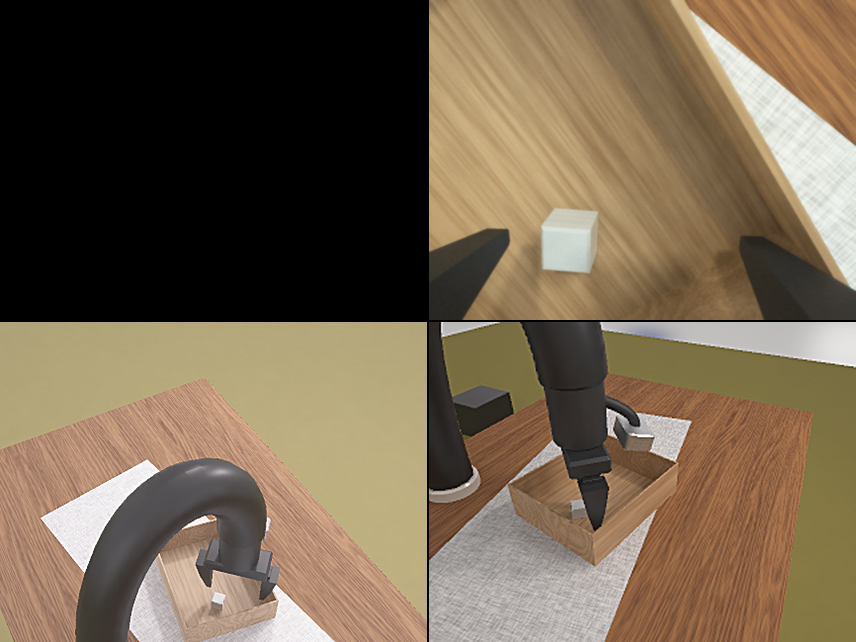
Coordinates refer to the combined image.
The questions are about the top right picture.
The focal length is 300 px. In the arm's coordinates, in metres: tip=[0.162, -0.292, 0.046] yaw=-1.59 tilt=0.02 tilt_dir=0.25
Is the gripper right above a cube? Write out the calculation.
Cube: at (570, 240)
Where the gripper would land: (629, 205)
Offset right in the picture ≈ -0.024 m
Offset up in the picture ≈ -0.007 m
Picture right, in the arm's axes = (cos(yaw), sin(yaw)) = (cos(-1.59), sin(-1.59)) = (-0.019, -1.000)
Picture up, in the arm's axes = (-sin(yaw), cos(yaw)) = (1.000, -0.019)
Move = offset right · picture right + offset up · picture up = -0.024 · (-0.019, -1.000) + (-0.007) · (1.000, -0.019) = (-0.007, 0.024) m
Target = tip + move = (0.162, -0.292) + (-0.007, 0.024) = (0.155, -0.268) m
Distance to move = √((-0.007)² + 0.024²) = 0.025 m
Lined up (within 0.02 m)? 0.025 ≥ 0.02, so no
